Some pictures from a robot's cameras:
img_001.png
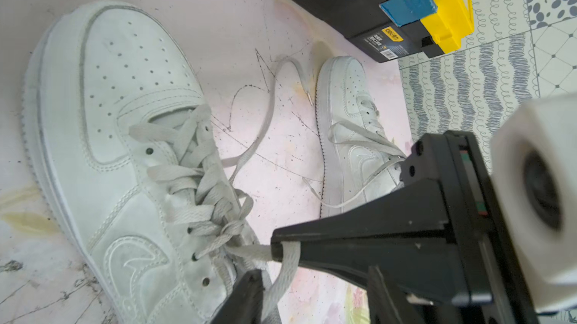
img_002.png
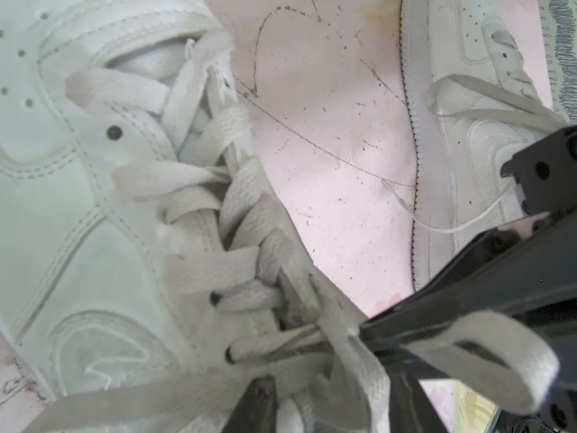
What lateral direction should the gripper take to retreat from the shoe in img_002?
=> left
